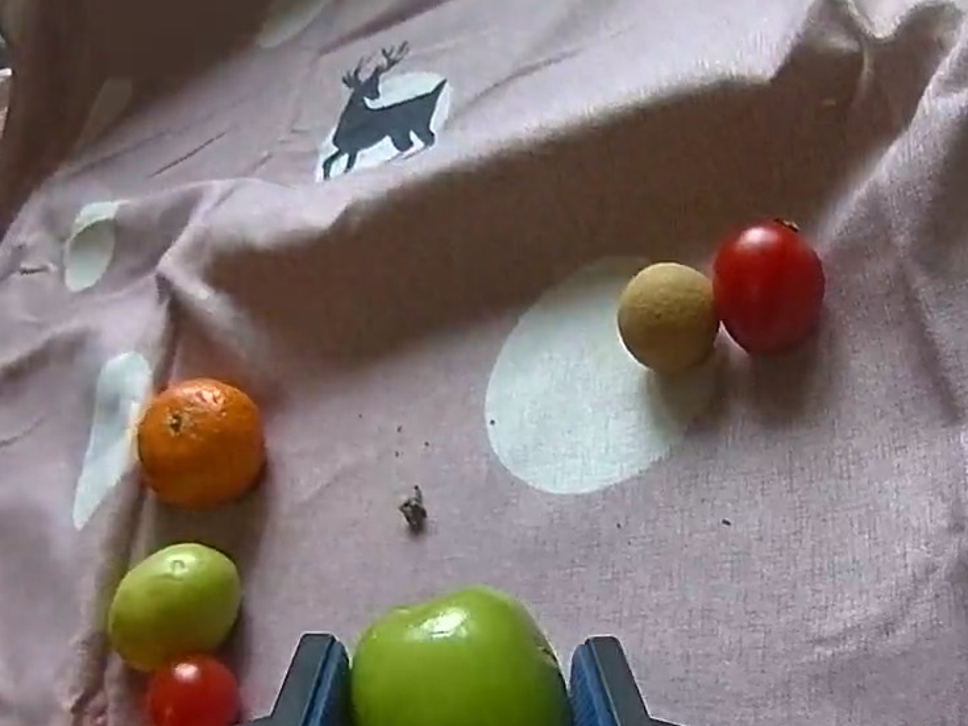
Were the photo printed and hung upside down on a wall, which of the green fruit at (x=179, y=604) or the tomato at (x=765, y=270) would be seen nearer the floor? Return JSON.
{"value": "the tomato"}
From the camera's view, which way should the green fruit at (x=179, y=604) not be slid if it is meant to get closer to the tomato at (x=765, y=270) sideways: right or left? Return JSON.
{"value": "left"}
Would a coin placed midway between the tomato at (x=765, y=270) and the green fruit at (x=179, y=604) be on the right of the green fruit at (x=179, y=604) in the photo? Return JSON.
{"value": "yes"}
